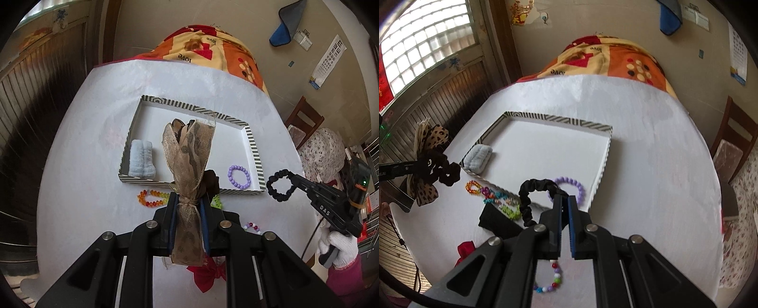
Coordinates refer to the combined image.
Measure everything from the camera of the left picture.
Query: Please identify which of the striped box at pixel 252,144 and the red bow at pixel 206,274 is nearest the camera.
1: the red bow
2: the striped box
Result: 1
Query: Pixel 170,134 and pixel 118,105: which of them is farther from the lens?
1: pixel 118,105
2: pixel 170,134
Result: 1
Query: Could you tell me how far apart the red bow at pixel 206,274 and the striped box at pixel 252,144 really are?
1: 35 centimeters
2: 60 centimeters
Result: 1
